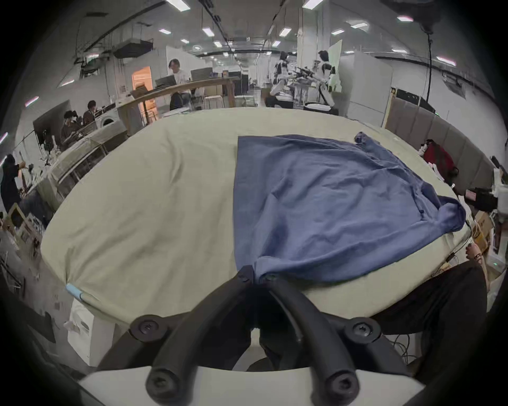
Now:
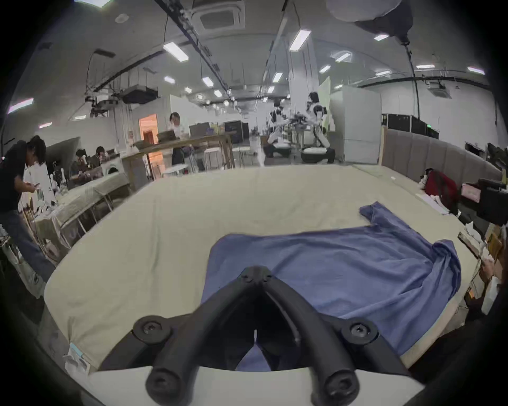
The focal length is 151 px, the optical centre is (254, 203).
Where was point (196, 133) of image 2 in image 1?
[198, 78]
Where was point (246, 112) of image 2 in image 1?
[246, 65]
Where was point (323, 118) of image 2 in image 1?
[331, 77]
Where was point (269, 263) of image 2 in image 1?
[298, 161]
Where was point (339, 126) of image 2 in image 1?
[345, 88]
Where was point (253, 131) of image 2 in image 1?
[251, 85]
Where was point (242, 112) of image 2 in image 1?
[242, 65]
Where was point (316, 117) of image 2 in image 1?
[323, 75]
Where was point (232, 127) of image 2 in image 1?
[232, 78]
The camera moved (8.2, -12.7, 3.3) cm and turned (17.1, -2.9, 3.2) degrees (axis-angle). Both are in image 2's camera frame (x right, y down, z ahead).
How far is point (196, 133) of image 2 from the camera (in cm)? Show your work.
In image 1: (198, 78)
Lens distortion: too large to triangulate
Estimated depth ≈ 189.1 cm
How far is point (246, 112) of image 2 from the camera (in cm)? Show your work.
In image 1: (246, 65)
Lens distortion: too large to triangulate
Estimated depth ≈ 708.7 cm
